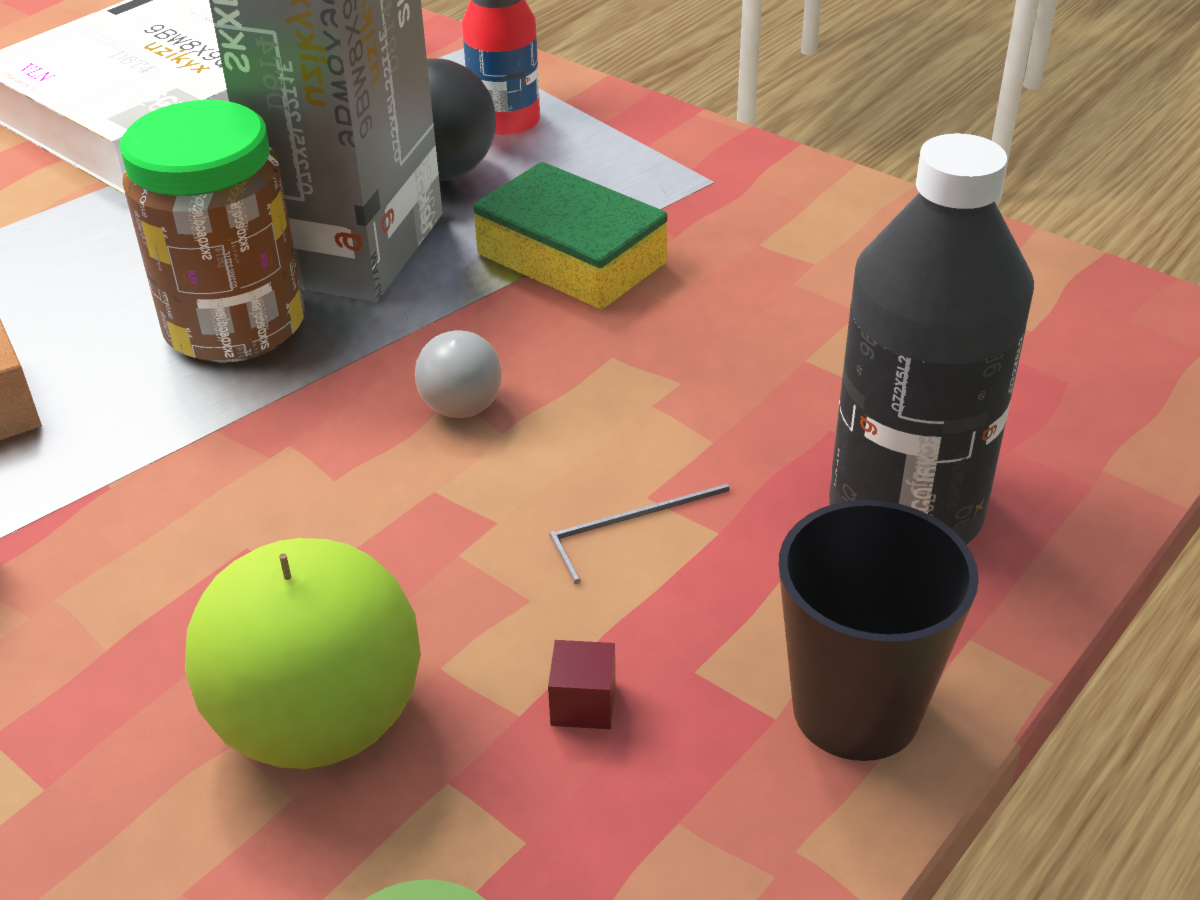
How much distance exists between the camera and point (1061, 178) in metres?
2.21

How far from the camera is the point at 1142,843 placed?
1.33m

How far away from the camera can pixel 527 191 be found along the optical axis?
0.77m

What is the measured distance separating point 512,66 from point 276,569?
1.447 ft

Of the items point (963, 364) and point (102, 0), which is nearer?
point (963, 364)

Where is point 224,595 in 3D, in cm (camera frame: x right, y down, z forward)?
(-12.7, 4.9, 49.9)

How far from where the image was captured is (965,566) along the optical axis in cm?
49.9

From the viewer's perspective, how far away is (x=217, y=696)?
490mm

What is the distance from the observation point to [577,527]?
618 mm

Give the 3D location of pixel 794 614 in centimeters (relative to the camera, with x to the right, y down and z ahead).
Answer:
(6.5, 5.5, 49.1)

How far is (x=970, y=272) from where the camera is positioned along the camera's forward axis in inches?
20.70

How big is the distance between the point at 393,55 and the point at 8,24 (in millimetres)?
436

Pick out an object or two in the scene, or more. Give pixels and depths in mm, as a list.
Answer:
- cup (877, 593): 540 mm
- hex key (620, 518): 623 mm

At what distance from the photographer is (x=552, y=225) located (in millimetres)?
742

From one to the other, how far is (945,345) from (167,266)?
1.164 ft

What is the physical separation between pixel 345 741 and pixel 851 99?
2090 millimetres

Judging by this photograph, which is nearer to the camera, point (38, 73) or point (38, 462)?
point (38, 462)

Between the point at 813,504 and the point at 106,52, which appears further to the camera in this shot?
the point at 106,52
